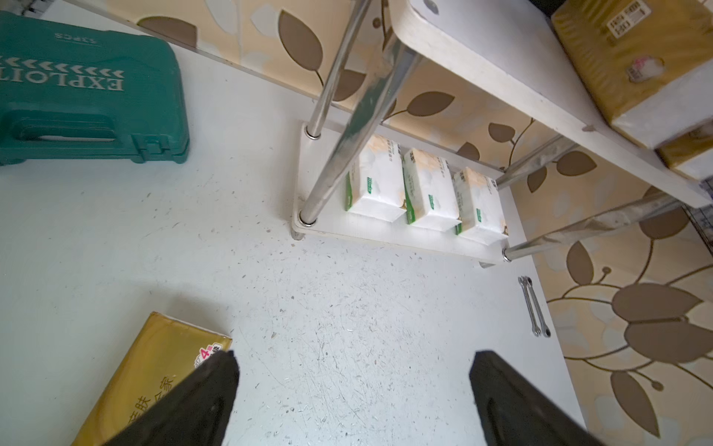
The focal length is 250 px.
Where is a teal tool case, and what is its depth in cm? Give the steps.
Location: (93, 90)
Opposite edges: (94, 29), (94, 158)
Size in the image = 158 - 29 = 129 px
Real size ≈ 17.9 cm
Depth = focal length × real size / size in the image = 250 × 17.9 / 129 = 34.7 cm
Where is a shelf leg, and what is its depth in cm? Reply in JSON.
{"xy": [399, 59], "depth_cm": 16.8}
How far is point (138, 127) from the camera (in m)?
0.326
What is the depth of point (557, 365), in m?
0.590
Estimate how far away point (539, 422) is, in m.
0.063
